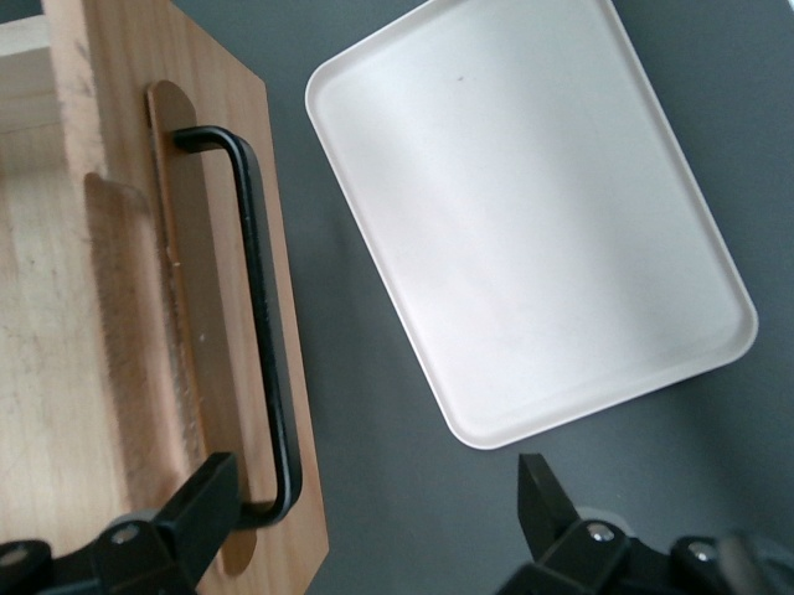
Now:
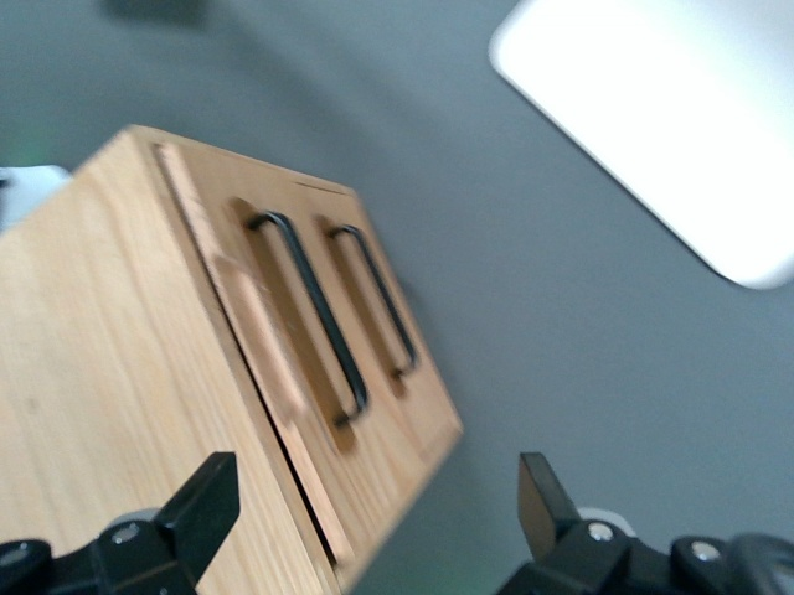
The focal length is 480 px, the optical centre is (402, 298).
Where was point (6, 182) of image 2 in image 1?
out of view
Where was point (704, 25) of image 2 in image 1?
[520, 148]
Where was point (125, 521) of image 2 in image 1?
on the gripper
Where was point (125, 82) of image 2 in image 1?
out of view
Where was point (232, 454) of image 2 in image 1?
on the gripper
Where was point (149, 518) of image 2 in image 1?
on the gripper
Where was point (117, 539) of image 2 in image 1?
on the gripper
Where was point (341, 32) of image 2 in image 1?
out of view
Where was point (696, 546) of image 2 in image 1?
on the gripper
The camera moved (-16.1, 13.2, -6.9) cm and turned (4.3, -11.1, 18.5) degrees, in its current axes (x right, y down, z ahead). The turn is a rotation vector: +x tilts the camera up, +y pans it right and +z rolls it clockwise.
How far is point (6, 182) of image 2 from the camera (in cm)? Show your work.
In image 1: out of view, so can't triangulate
Depth: about 79.7 cm
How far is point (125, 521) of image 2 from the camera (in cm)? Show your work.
In image 1: it moves with the camera, so can't triangulate
Depth: about 10.0 cm
